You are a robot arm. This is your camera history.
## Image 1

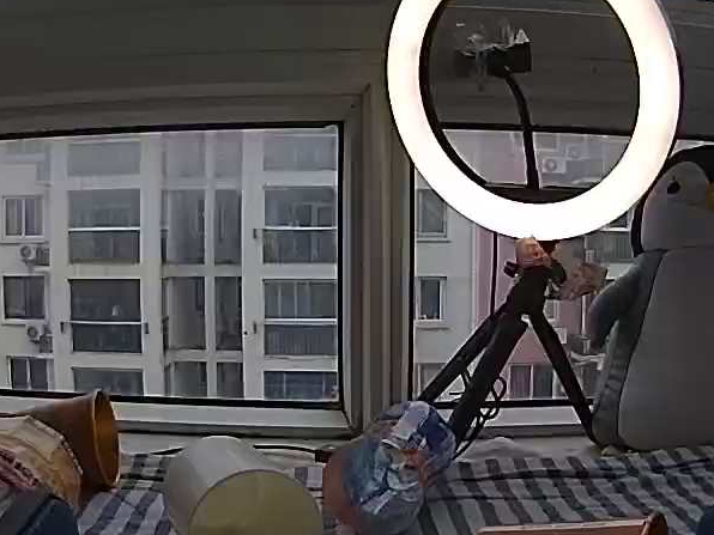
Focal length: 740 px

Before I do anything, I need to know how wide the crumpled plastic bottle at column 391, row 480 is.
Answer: 2.3 inches
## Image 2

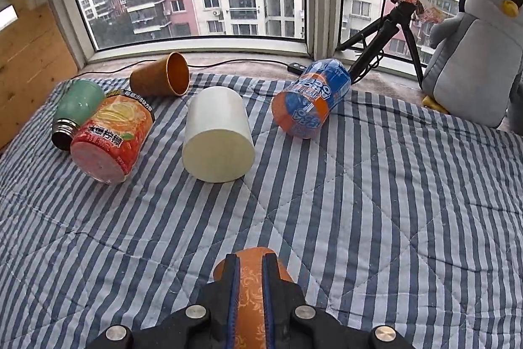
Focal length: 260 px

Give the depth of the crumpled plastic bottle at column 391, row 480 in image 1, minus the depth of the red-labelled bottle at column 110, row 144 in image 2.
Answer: 8.0 inches
